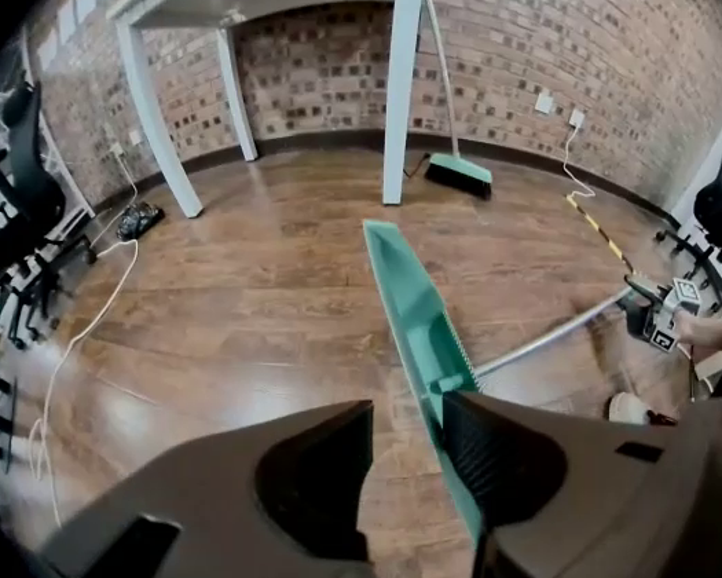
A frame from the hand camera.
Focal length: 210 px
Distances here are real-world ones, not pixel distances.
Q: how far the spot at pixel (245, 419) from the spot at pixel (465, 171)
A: 33.2 inches
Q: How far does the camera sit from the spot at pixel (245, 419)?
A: 10.7 inches
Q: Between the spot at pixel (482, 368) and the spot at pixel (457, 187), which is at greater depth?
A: the spot at pixel (457, 187)
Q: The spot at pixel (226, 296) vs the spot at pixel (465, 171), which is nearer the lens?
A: the spot at pixel (226, 296)
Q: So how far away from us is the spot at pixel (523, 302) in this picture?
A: 14.2 inches
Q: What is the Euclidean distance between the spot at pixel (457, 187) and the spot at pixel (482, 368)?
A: 24.9 inches
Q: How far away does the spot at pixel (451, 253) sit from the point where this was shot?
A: 17.9 inches
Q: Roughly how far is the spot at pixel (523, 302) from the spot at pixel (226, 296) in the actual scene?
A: 25.1 inches
